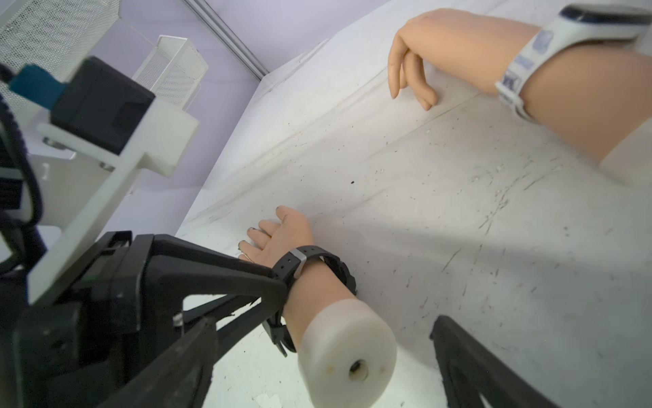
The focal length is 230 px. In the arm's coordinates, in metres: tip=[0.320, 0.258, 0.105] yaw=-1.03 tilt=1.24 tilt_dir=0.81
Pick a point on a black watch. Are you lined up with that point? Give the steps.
Black watch: at (288, 268)
Spot straight below the gripper: (346, 337)
Gap right in the picture ≈ -0.049 m
Gap up in the picture ≈ 0.045 m
Picture right, in the arm's axes = (cos(yaw), sin(yaw)) = (cos(-1.03), sin(-1.03)) = (0.515, -0.857)
Picture up, in the arm's axes = (-sin(yaw), cos(yaw)) = (0.857, 0.515)
Move = gap right · picture right + gap up · picture up = -0.049 · (0.515, -0.857) + 0.045 · (0.857, 0.515) = (0.013, 0.065) m
Target = tip + move = (0.320, 0.258) + (0.013, 0.065) = (0.333, 0.323) m
Length of the move = √(0.013² + 0.065²) = 0.066 m
Lined up (within 0.02 m)? 0.066 ≥ 0.02, so no
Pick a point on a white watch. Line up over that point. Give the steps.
White watch: at (582, 23)
Spot straight below the gripper: (346, 337)
Gap right in the picture ≈ 0.137 m
Gap up in the picture ≈ 0.103 m
Picture right, in the arm's axes = (cos(yaw), sin(yaw)) = (cos(-1.03), sin(-1.03)) = (0.515, -0.857)
Picture up, in the arm's axes = (-sin(yaw), cos(yaw)) = (0.857, 0.515)
Move = gap right · picture right + gap up · picture up = 0.137 · (0.515, -0.857) + 0.103 · (0.857, 0.515) = (0.159, -0.064) m
Target = tip + move = (0.320, 0.258) + (0.159, -0.064) = (0.479, 0.194) m
Length of the move = √(0.159² + (-0.064)²) = 0.171 m
Lined up before the move (within 0.02 m)? 0.171 ≥ 0.02, so no
